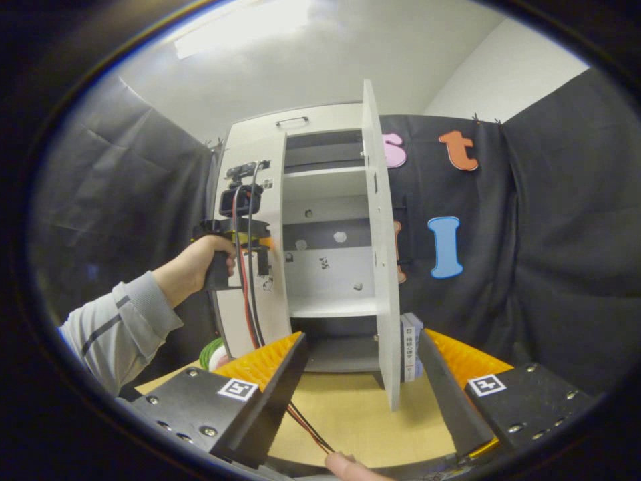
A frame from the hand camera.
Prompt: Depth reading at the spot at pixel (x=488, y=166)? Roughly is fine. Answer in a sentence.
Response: I'd say 0.78 meters.

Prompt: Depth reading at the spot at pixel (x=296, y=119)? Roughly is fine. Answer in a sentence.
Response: I'd say 0.64 meters.

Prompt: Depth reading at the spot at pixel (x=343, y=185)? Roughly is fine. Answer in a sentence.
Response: I'd say 0.70 meters.

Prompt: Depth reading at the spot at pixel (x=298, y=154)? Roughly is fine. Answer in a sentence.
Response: I'd say 0.77 meters.

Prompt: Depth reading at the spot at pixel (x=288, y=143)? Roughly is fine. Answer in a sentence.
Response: I'd say 0.68 meters.

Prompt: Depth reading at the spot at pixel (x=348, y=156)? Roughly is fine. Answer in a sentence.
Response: I'd say 0.79 meters.

